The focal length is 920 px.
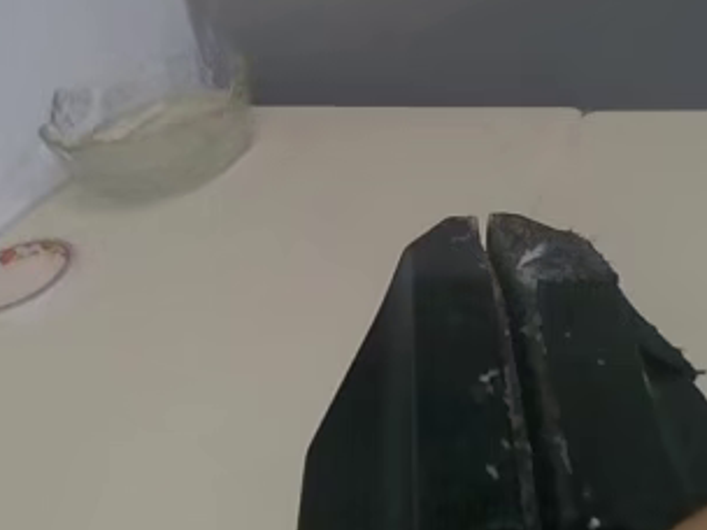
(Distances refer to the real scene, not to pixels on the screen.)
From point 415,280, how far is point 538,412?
17mm

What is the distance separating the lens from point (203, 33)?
0.821 m

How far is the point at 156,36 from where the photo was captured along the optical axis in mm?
795

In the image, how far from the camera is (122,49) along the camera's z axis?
0.766 meters

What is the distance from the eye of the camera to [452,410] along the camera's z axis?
66 mm

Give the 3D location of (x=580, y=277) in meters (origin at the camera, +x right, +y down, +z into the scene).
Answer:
(0.019, 0.001, 0.077)

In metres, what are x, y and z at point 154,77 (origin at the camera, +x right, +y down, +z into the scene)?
(-0.169, -0.161, 0.781)

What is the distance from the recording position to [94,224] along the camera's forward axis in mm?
673

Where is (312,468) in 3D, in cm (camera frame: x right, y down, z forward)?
(-0.3, 1.5, 6.9)

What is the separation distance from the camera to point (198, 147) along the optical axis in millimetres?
673

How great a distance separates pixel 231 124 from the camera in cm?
69.5

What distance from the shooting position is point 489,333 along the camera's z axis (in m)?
0.072

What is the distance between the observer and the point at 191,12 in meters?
0.815
